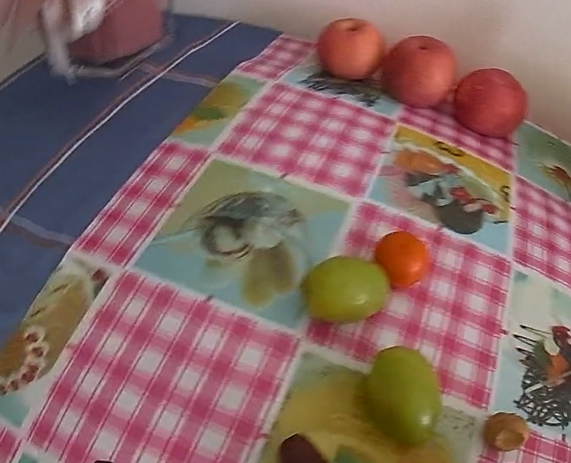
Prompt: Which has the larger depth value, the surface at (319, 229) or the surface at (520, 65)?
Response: the surface at (520, 65)

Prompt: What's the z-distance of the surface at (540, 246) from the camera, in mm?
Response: 309 mm

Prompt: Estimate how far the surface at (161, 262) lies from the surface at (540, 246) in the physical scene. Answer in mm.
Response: 286 mm

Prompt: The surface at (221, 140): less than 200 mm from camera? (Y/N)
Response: N

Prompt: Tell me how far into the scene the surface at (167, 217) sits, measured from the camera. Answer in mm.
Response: 297 mm

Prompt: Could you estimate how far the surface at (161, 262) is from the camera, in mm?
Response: 271 mm

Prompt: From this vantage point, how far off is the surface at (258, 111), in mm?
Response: 378 mm

